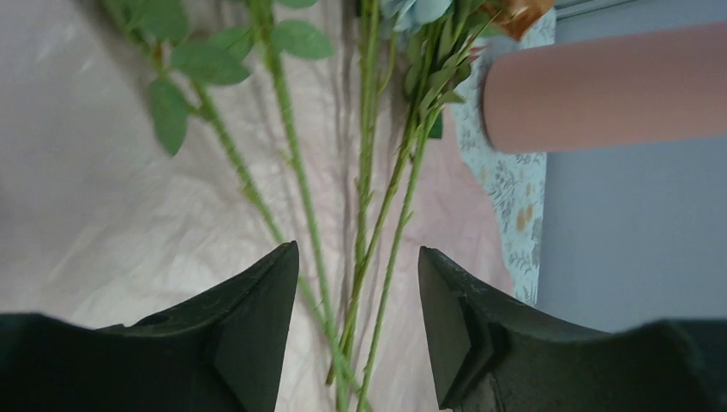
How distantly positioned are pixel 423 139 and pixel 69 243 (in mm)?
228

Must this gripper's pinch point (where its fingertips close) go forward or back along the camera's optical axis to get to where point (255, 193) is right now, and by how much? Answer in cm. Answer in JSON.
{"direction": "forward", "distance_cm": 5.7}

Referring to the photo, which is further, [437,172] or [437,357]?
[437,172]

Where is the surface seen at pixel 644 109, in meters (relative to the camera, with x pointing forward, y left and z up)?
(0.331, -0.253, 0.091)

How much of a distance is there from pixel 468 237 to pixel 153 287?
29.9 centimetres

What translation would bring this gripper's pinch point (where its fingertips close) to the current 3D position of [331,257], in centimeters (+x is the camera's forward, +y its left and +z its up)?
(10.9, 2.2, -1.4)

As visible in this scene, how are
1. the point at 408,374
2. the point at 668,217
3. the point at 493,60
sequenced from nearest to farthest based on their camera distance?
1. the point at 408,374
2. the point at 493,60
3. the point at 668,217

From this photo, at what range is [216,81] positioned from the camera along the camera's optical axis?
0.479 feet

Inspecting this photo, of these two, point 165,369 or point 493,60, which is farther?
point 493,60

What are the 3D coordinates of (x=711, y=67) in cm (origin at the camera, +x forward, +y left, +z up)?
(29.8, -28.2, 11.6)

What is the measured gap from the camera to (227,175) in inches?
7.77

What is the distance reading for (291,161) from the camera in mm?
229

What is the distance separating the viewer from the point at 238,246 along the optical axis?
205 mm

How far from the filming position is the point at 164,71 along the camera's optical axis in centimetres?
15.9

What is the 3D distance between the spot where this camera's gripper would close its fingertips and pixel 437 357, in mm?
50

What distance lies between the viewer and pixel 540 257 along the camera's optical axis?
66.9 cm

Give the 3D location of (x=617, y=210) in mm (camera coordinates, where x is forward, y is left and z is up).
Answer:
(594, -410, -1)

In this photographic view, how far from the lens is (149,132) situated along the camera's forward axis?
0.167 metres

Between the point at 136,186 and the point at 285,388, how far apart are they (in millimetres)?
152

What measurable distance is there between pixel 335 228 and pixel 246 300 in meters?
0.173

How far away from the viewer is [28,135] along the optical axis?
0.138 m

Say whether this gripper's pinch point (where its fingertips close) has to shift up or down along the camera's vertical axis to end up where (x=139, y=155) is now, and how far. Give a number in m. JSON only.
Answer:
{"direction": "up", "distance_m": 0.043}

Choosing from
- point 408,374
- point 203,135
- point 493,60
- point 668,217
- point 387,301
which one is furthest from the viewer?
point 668,217

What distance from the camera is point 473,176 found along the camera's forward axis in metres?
0.411

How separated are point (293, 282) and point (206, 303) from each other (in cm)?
5.5

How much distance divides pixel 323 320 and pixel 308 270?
0.124 feet

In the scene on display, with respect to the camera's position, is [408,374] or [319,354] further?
[408,374]
